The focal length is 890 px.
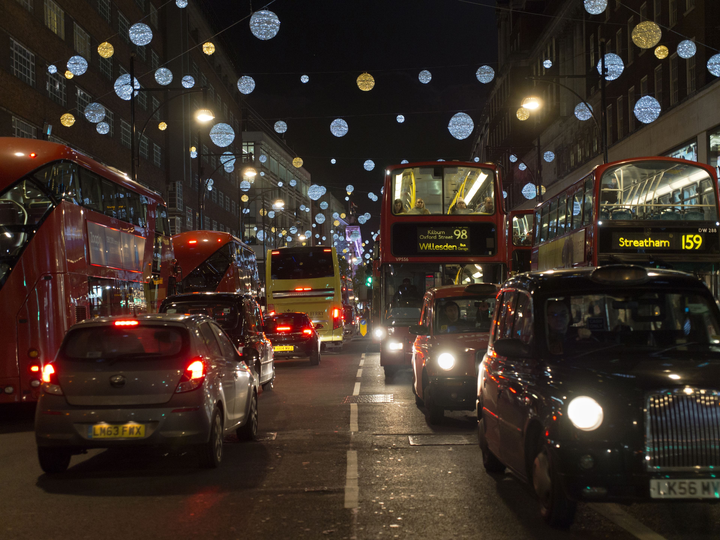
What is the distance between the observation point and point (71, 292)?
43.9 feet

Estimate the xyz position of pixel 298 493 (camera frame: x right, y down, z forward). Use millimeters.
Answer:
(-507, 1832, 7270)

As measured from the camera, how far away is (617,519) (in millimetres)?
6270

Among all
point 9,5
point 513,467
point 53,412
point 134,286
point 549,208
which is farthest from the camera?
point 9,5

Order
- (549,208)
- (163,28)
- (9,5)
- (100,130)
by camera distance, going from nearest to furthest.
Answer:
1. (549,208)
2. (9,5)
3. (100,130)
4. (163,28)

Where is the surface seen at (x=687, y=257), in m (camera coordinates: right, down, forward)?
(6.50, -0.25, 17.66)

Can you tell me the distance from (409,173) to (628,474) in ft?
49.2

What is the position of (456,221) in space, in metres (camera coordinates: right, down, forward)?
(2.10, -1.04, 19.30)

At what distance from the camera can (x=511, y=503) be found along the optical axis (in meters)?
6.81

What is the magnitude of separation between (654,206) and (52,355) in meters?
11.9

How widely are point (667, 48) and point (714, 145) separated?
5.79 m

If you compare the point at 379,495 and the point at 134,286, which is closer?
the point at 379,495

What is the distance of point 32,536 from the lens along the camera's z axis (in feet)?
19.7

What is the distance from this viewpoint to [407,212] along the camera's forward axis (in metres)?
19.4

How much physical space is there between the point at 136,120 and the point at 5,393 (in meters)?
36.3

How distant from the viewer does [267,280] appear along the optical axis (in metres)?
32.8

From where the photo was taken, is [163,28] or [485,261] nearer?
[485,261]

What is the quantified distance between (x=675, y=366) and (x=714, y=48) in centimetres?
2677

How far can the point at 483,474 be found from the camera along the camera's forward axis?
8.05 meters

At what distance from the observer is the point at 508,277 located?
61.8ft

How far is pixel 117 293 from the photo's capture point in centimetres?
1577

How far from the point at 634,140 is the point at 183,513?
1353 inches

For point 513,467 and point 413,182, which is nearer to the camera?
point 513,467
